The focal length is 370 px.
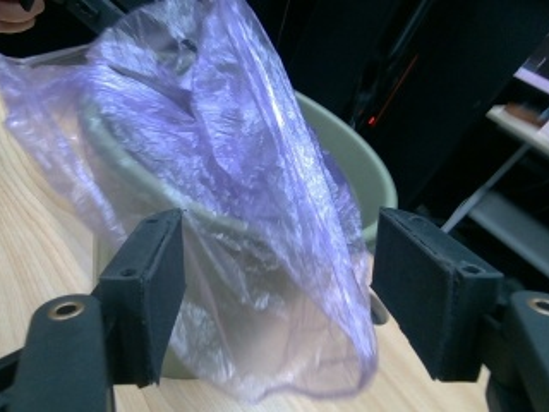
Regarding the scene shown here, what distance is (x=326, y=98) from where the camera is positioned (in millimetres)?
1659

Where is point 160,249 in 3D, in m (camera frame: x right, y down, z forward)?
(-0.024, 0.009, 0.078)

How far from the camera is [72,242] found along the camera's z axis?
14.04 inches

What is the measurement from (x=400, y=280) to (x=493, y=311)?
22 mm

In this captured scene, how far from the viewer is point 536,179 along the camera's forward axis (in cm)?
180.7

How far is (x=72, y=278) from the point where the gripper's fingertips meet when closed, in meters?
0.291

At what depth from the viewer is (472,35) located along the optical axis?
1619 mm

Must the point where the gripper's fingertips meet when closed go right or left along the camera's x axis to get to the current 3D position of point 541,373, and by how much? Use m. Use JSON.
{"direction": "right", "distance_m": 0.036}

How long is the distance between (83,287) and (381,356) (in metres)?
0.318

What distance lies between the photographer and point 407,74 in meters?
1.920

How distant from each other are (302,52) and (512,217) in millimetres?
1206

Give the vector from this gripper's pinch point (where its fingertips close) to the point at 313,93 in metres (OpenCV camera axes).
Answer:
(0.168, -0.505, 1.558)

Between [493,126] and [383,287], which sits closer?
[383,287]

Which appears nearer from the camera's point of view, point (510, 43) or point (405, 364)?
point (405, 364)

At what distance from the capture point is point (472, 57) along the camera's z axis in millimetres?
1597

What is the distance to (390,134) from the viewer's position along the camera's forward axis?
198.8 cm

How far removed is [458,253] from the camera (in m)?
0.078

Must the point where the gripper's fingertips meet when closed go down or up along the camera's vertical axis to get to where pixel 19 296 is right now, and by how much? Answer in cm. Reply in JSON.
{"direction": "down", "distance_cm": 7.0}

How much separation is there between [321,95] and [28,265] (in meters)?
1.509

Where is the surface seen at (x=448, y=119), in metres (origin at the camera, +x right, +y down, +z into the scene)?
(0.742, -0.372, 1.652)

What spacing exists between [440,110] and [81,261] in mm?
1698

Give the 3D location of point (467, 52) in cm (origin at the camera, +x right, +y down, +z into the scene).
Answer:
(80.8, -64.7, 162.4)

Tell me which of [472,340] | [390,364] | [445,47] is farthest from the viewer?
[445,47]

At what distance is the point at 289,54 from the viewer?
1.636m

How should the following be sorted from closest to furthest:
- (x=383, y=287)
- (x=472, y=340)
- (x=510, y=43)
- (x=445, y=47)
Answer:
(x=472, y=340)
(x=383, y=287)
(x=510, y=43)
(x=445, y=47)

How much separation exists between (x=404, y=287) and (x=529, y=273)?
2.255 m

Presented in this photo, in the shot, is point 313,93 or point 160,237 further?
point 313,93
